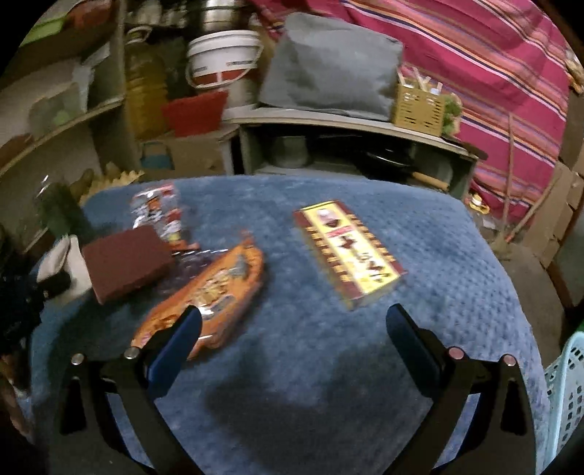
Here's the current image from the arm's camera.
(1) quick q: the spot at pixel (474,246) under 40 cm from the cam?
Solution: yes
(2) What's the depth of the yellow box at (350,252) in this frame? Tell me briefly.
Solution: Roughly 19.8 cm.
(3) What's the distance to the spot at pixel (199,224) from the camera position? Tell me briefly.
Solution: It's 25.5 cm away.
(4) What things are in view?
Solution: A table with a blue cover holds an orange and white cloth, a red and yellow box, a dark reddish-brown object and a shiny packet, with a cluttered shelf and a striped pink cloth behind.
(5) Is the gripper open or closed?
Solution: It is open.
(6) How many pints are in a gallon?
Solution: Eight pints.
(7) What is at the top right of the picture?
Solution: It is a pink striped cloth hanging up.
